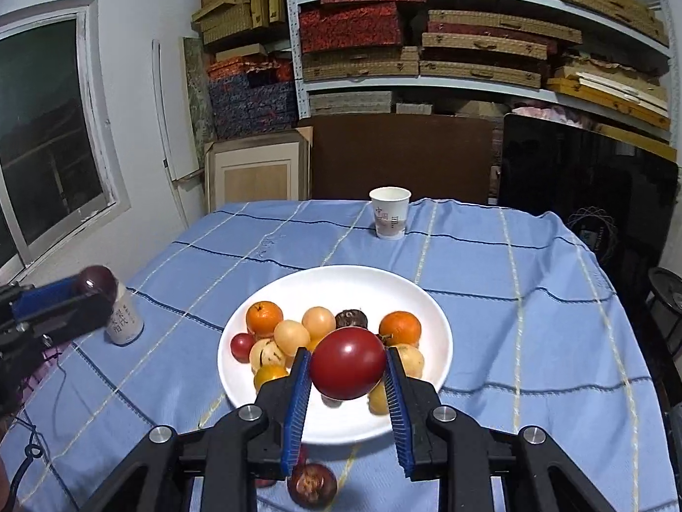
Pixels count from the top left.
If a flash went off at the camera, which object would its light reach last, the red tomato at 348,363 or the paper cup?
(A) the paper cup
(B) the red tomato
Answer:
A
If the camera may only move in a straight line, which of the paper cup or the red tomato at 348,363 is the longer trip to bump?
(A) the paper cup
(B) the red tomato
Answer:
A
